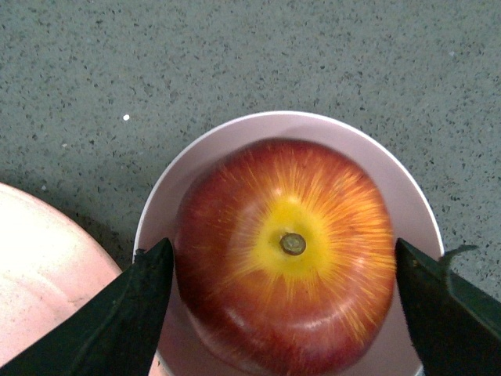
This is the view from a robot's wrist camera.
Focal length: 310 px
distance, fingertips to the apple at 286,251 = 1.7 cm
